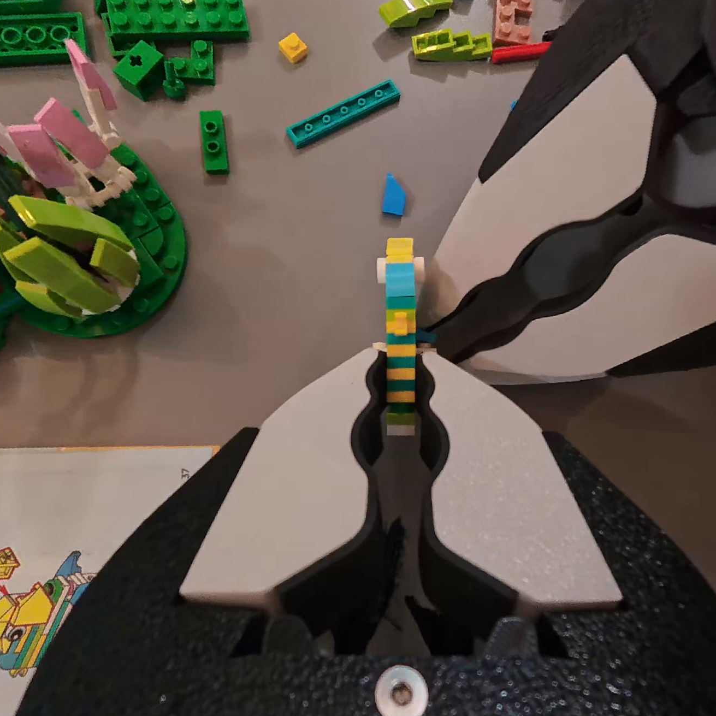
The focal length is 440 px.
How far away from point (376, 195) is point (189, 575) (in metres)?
0.151

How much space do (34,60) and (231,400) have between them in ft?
0.471

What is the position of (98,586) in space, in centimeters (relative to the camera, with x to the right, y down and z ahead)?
(-3.7, 3.4, 6.5)

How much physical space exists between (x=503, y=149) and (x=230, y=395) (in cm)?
11.6

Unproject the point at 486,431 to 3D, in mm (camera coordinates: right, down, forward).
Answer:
(28, 16, 92)

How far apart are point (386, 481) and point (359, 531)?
8.7cm

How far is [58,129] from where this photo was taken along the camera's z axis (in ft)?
0.438

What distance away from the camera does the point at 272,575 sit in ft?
0.213

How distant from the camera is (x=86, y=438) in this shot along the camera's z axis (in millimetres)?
156

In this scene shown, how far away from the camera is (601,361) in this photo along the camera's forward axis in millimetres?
121

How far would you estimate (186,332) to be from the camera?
0.164m

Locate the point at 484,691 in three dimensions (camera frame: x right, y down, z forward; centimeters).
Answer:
(1.4, 3.8, 4.6)

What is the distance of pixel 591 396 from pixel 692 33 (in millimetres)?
113

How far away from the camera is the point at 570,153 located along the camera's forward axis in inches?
4.24

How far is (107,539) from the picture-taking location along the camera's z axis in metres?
0.149

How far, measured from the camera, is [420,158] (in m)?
0.182

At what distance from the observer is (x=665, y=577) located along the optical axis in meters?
0.060
